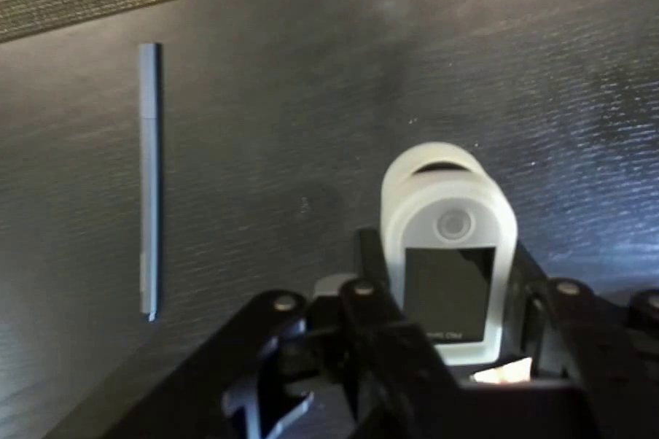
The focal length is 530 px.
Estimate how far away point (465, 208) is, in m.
0.138
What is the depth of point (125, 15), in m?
0.264
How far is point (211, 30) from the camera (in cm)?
26.6
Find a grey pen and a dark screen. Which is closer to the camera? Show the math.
Grey pen: pixel (149, 181), depth ≈ 29.4 cm
Dark screen: pixel (450, 292), depth ≈ 14.7 cm
Depths: 14.7 < 29.4
Answer: dark screen
